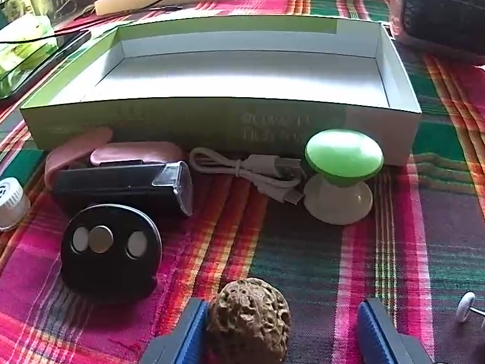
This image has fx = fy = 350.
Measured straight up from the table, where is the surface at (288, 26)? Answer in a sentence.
It's 2.7 cm up.
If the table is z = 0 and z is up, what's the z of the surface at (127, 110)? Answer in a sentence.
Its height is 2.9 cm.
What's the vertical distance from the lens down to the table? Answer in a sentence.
It's 12.0 cm up.
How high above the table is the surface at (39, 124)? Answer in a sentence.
Its height is 2.4 cm.
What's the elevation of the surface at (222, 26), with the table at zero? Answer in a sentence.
It's 2.6 cm up.
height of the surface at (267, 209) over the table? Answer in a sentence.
It's 0.0 cm up.
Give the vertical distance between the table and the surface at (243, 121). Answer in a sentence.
Its height is 2.4 cm.
